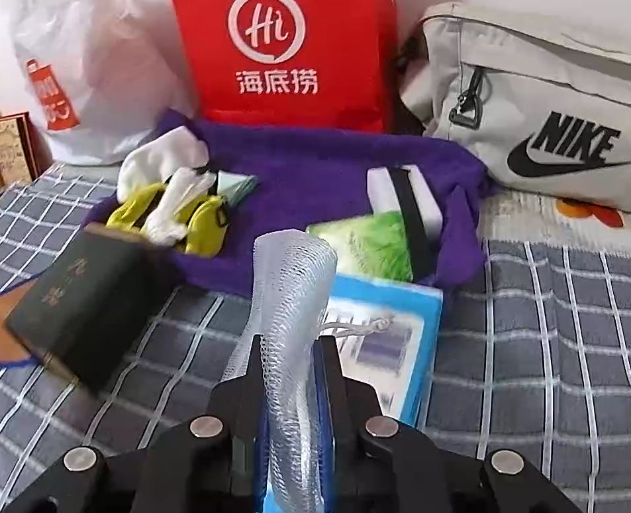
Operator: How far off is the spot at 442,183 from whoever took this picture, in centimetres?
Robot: Its depth is about 36.0 centimetres.
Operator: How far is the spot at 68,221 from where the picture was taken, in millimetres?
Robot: 421 millimetres or so.
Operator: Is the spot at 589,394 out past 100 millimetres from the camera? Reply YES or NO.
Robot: YES
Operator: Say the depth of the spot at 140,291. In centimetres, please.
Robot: 29.4 centimetres.
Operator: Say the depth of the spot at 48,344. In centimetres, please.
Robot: 22.4 centimetres from the camera.
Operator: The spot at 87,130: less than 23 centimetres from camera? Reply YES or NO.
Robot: NO
